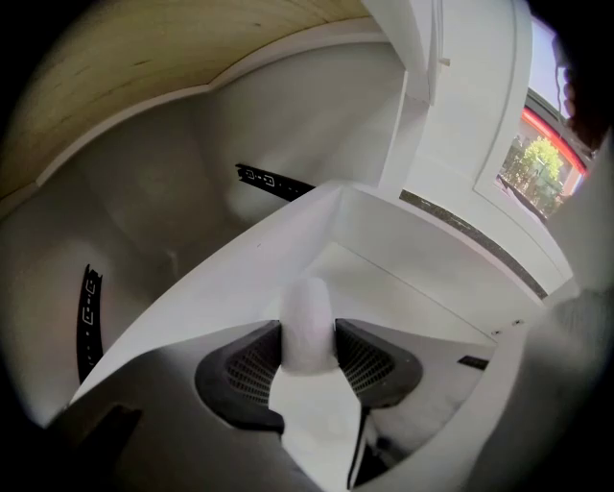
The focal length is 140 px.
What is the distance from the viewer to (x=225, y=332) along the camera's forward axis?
0.257ft

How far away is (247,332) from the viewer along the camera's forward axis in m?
0.083

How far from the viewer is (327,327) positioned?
99 mm

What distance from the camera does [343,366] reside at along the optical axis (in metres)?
0.090

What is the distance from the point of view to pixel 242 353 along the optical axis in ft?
0.202

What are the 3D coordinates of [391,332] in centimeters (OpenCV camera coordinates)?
(5.0, 5.2, 7.1)

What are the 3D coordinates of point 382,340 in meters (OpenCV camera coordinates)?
(0.041, 0.051, 0.065)

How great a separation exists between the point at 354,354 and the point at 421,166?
1029 mm

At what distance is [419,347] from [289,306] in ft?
0.287

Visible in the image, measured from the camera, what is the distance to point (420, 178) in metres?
0.699

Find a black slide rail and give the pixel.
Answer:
[273,182]

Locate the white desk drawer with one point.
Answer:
(413,280)

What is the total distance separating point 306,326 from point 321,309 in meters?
0.017

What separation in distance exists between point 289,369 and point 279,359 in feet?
0.059

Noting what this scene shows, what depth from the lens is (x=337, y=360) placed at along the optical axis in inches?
3.67

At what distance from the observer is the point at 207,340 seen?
6.3cm
